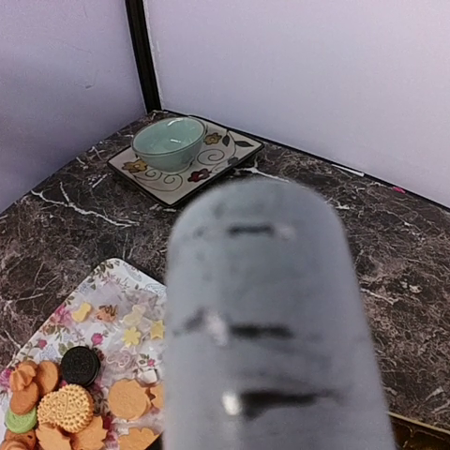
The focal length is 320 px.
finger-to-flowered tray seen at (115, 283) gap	326 mm.
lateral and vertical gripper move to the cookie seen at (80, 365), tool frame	Left 199 mm, then down 158 mm.
